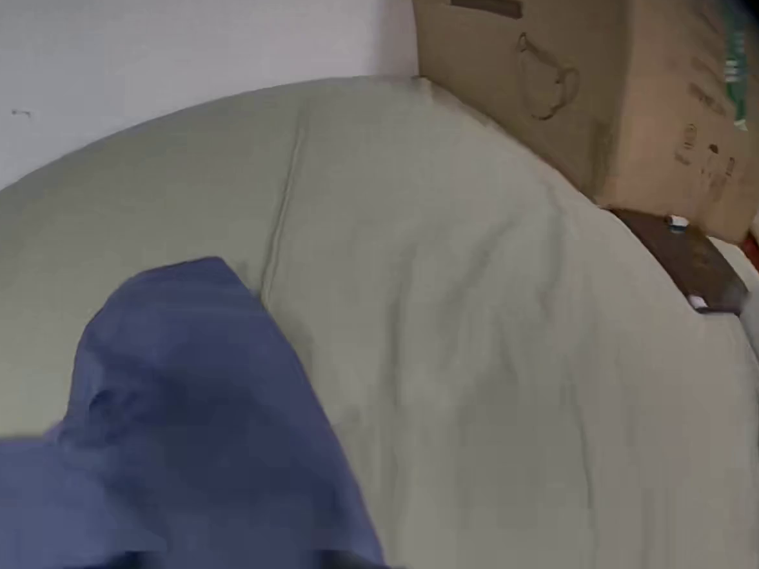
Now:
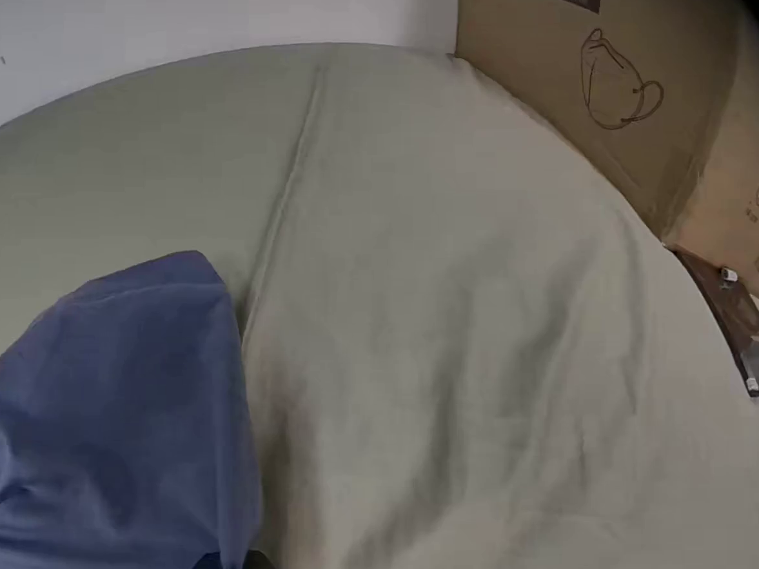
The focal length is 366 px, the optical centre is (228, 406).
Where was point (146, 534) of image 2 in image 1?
[207, 436]
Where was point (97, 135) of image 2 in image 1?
[126, 177]
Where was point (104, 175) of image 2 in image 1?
[141, 209]
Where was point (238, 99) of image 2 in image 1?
[239, 138]
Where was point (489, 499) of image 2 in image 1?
[442, 389]
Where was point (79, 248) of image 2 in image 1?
[133, 265]
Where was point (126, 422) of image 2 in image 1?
[188, 369]
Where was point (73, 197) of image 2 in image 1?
[119, 228]
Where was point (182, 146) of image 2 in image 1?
[200, 182]
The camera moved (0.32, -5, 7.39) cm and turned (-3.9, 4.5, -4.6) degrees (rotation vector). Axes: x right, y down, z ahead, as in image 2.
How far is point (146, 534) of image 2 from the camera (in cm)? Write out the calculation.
Match in image 1: (207, 436)
Lens distortion: small
Corrected for the turn = (207, 436) rotated by (3.9, -4.5, 4.6) degrees = (177, 408)
Shift in y = 408 − 534 = -126 px
Pixels from centre = 408 − 406 = 2 px
Depth = (focal length × move down − pixels from centre × move ahead) / shift = (366 × (-5) − 2 × 7.39) / (-126) = (-1830 − 14.78) / (-126) = -1844.78 / (-126) = 14.6 cm
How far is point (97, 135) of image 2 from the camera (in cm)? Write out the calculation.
Match in image 1: (126, 177)
Lens distortion: too large to triangulate
Depth by eye ≈ 33.7 cm
